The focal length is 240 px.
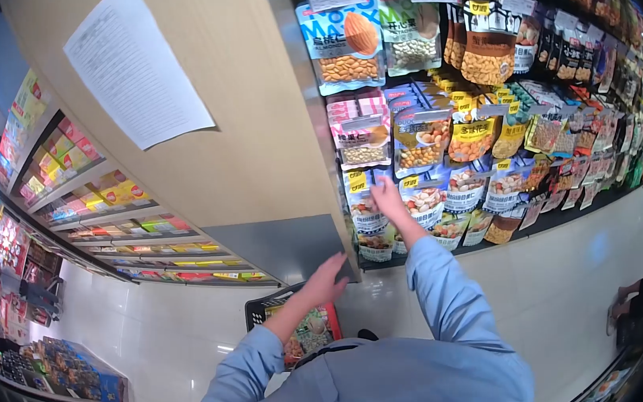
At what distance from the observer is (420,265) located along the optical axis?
45.9 centimetres

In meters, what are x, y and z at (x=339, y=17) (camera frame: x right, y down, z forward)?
(0.041, -0.378, 0.396)

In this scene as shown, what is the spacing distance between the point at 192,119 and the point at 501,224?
4.876ft

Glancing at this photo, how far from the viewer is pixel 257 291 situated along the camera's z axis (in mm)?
1520

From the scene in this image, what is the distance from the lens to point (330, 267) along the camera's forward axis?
22.94 inches

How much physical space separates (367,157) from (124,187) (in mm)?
839

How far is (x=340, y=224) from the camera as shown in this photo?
0.706m

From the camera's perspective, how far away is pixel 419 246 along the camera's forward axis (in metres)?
0.472

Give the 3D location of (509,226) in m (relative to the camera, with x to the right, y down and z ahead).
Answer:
(1.083, 0.167, 1.090)

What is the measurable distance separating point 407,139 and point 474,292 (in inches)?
17.44

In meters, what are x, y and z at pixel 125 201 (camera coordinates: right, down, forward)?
(-0.727, 0.014, 0.688)

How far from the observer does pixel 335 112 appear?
0.629 m

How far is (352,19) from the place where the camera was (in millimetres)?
400

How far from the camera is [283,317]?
18.33 inches

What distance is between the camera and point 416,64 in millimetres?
543

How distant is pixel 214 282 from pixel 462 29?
1842 millimetres

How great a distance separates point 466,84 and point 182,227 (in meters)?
1.141

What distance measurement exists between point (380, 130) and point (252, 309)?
3.274 ft
